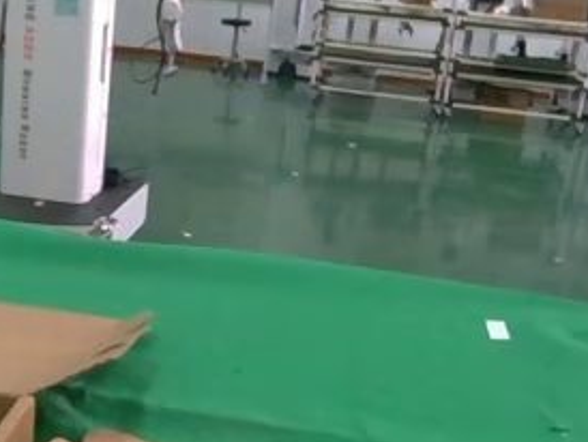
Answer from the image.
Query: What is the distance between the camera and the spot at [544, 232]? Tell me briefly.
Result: Close to 379 cm.
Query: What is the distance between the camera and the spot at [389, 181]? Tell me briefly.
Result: Close to 433 cm.
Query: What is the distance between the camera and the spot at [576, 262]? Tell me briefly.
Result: Close to 348 cm.
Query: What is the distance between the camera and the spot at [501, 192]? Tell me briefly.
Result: Close to 433 cm.
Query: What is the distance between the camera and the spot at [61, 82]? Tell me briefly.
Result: Close to 246 cm.
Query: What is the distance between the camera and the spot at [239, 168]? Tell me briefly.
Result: Close to 425 cm.
